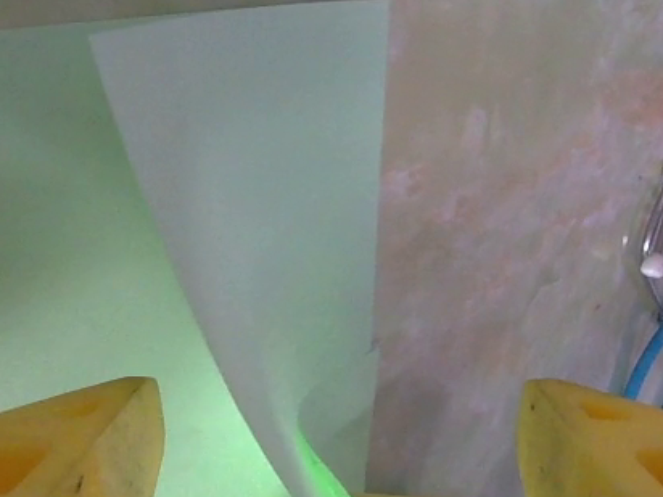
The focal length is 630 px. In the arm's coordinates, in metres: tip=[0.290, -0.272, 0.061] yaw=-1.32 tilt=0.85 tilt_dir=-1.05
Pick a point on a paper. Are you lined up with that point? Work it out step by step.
Paper: at (79, 301)
Spot straight below the gripper: (162, 272)
Offset right in the image: about -0.018 m
Offset up in the image: about -0.001 m
Image right, in the arm's axes = (cos(yaw), sin(yaw)) = (cos(-1.32), sin(-1.32)) = (0.248, -0.969)
Image up, in the arm's axes = (-sin(yaw), cos(yaw)) = (0.969, 0.248)
Move = offset right * image right + offset up * image up = -0.018 * (0.248, -0.969) + (-0.001) * (0.969, 0.248) = (-0.005, 0.017) m
New position = tip + move = (0.290, -0.272) + (-0.005, 0.017) = (0.285, -0.255) m
Distance to move = sqrt((-0.005)^2 + 0.017^2) = 0.018 m
Lined up (within 0.02 m)? 0.018 < 0.02, so yes
